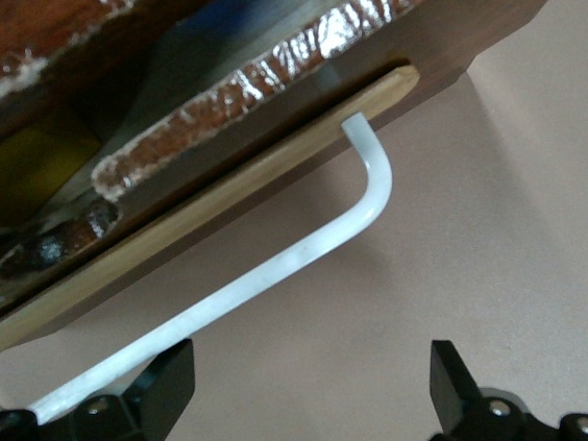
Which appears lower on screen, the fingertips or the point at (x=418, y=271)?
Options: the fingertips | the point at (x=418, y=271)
the fingertips

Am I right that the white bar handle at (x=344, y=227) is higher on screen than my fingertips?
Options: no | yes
yes

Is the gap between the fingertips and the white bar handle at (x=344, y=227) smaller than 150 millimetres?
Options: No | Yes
Yes

